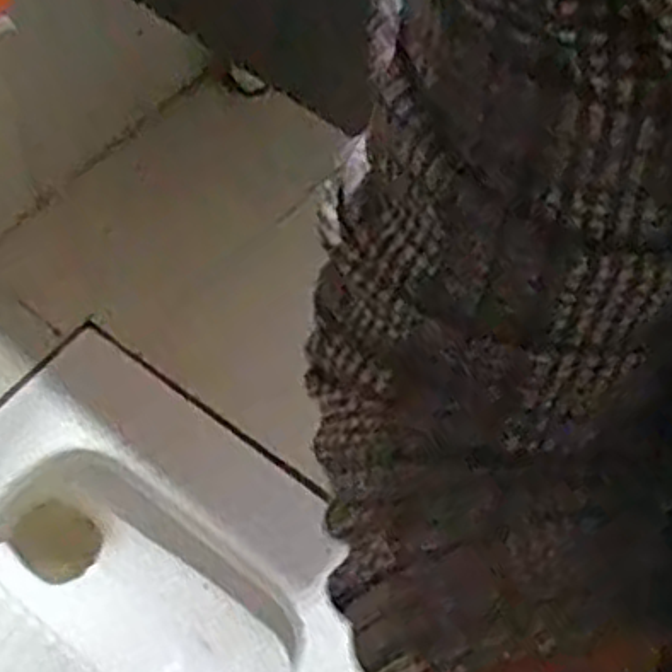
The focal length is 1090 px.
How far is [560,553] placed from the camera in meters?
0.301

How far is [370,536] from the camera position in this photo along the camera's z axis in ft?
1.034

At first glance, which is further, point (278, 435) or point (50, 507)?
point (278, 435)

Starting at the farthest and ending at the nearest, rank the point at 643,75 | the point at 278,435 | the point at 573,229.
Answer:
the point at 278,435 → the point at 573,229 → the point at 643,75

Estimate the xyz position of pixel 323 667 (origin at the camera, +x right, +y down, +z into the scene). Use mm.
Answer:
(-14, 384, 1240)

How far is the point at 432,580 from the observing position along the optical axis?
299 millimetres

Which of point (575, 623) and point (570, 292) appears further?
point (575, 623)

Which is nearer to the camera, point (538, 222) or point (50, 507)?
point (538, 222)

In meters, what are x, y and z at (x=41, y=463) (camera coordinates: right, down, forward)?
(-0.360, 0.155, 1.308)

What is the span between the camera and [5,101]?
46.30 inches

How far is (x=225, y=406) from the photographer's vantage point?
1666 millimetres

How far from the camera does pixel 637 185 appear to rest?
244 millimetres

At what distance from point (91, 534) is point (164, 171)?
49.6 cm

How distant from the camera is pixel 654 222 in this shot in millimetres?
253

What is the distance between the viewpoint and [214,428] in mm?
1379

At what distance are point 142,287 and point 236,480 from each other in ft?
1.110

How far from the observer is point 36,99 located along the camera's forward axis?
3.997 feet

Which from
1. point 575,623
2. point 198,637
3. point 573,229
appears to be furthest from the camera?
point 198,637

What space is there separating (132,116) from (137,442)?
0.410 metres

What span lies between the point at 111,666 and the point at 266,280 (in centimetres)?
65.1

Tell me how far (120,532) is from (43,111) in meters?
0.521

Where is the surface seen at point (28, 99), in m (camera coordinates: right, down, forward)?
(-0.340, -0.260, 1.205)

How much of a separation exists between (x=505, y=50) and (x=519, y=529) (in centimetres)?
13.3
